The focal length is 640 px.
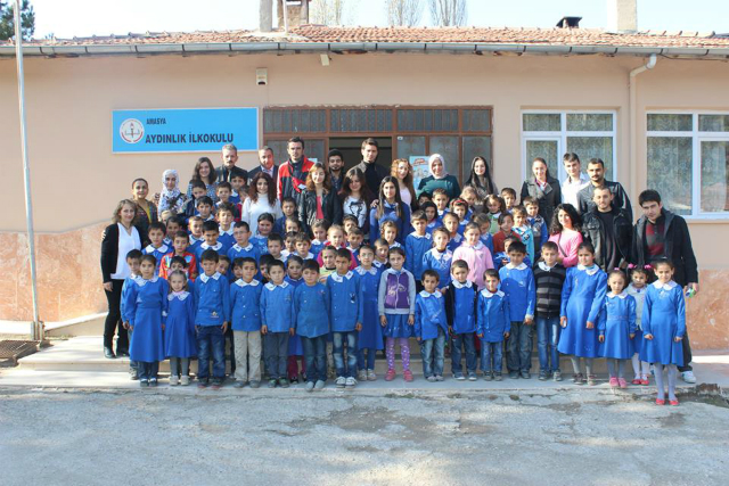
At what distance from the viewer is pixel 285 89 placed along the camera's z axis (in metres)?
8.05

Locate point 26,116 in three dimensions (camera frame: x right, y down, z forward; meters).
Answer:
(-4.18, -1.57, 7.93)

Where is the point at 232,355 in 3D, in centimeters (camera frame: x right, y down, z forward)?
(-122, 104, 592)

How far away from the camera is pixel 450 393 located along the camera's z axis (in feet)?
18.1

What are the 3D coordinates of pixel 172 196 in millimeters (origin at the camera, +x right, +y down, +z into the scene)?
(-2034, -495, 6785)

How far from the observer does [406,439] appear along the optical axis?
4398 millimetres

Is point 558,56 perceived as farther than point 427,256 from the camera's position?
Yes

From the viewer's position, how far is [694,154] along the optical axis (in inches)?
331

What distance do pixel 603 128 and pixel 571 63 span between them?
3.12 feet

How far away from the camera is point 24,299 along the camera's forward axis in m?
8.04

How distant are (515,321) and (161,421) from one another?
313 cm

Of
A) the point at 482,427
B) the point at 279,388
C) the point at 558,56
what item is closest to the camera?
the point at 482,427

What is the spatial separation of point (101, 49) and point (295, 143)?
2.79 meters

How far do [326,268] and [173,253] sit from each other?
57.7 inches

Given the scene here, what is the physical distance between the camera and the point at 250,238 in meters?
6.22

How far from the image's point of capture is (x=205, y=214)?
20.8 feet

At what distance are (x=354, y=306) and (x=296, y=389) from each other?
874 millimetres

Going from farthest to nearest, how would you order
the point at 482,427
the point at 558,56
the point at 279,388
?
1. the point at 558,56
2. the point at 279,388
3. the point at 482,427

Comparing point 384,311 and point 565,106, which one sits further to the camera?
point 565,106

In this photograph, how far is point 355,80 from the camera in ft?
26.5

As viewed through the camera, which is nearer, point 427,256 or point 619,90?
point 427,256

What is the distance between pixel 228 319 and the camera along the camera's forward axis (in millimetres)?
5645

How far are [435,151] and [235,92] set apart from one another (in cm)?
264
